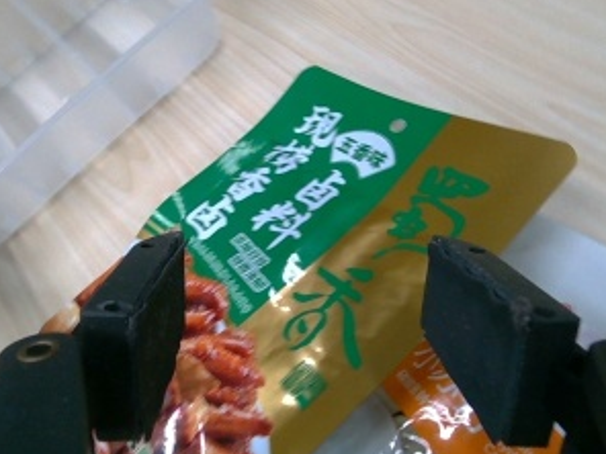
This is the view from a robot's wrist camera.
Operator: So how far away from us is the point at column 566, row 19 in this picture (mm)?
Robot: 254 mm
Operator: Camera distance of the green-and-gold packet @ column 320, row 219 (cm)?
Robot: 20.2 cm
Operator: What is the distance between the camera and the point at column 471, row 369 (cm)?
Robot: 8.4 cm
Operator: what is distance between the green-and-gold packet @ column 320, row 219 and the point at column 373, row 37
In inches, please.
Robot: 5.4 in
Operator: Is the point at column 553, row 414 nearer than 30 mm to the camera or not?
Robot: No
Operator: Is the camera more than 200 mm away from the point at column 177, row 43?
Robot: Yes
